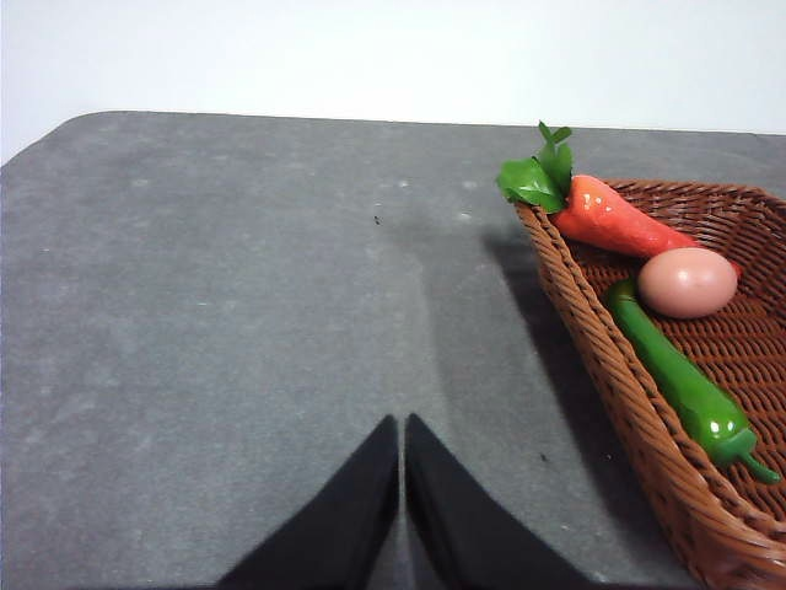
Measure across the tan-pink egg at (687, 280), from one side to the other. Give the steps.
Real size ≈ 4.5 cm
Edges: (687, 247), (687, 318)
Apparent size = 318 - 247 = 71 px
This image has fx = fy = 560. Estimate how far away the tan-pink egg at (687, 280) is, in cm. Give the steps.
Depth = focal length × real size / apparent size = 560 × 4.5 / 71 = 35.5 cm
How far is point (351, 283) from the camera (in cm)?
39.2
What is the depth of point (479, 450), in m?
0.273
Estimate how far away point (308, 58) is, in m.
0.674
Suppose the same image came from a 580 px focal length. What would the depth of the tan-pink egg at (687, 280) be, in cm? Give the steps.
Depth = focal length × real size / apparent size = 580 × 4.5 / 71 = 36.8 cm
